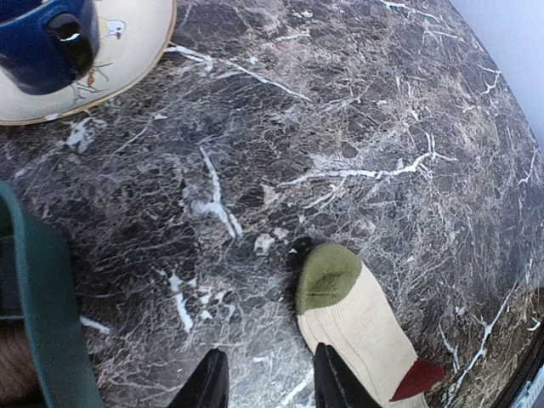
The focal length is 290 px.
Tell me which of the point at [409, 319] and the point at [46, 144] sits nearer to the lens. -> the point at [46, 144]
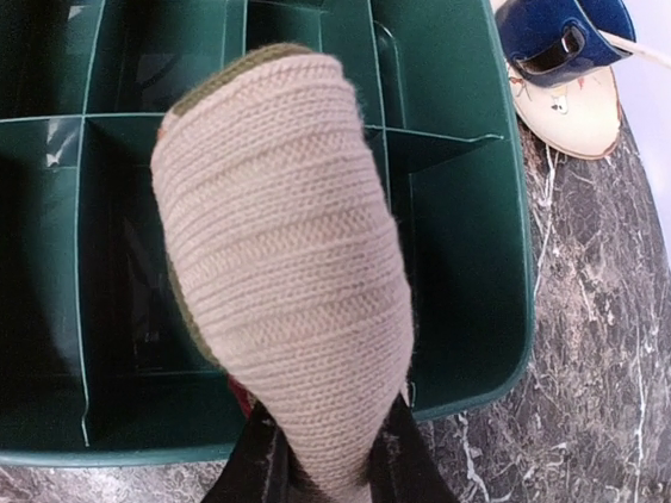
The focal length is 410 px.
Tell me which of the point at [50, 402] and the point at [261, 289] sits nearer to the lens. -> the point at [261, 289]
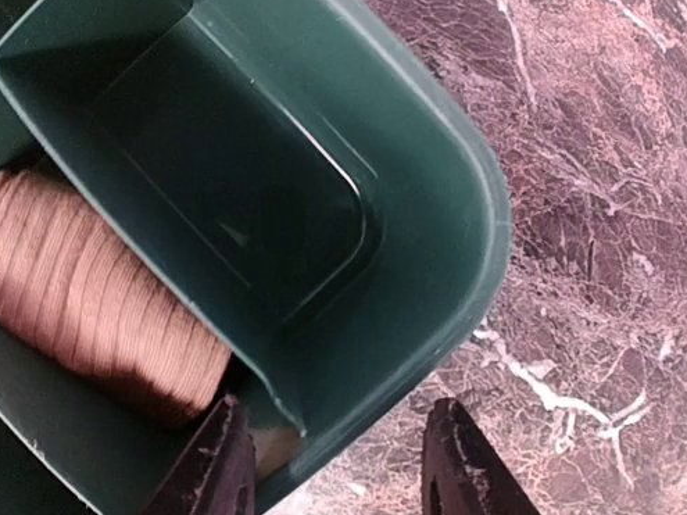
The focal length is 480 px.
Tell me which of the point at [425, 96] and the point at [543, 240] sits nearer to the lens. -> the point at [425, 96]
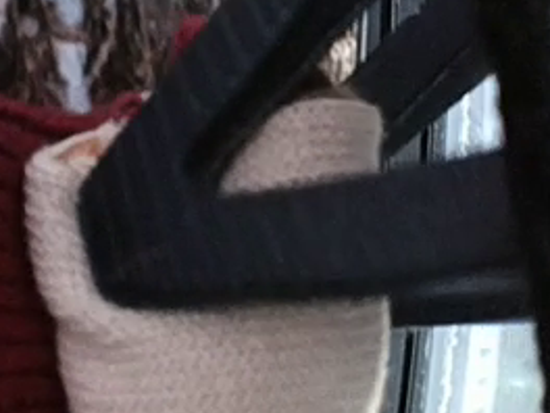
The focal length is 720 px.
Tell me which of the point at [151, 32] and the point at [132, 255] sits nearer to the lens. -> the point at [132, 255]
